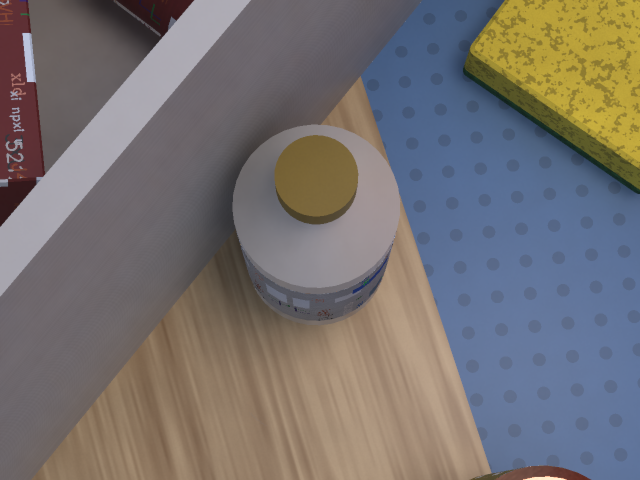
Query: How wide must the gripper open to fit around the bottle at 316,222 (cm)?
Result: The breadth of the bottle at 316,222 is about 6.3 centimeters.
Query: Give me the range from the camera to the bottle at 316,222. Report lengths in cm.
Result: The camera is separated from the bottle at 316,222 by 45.5 centimeters.
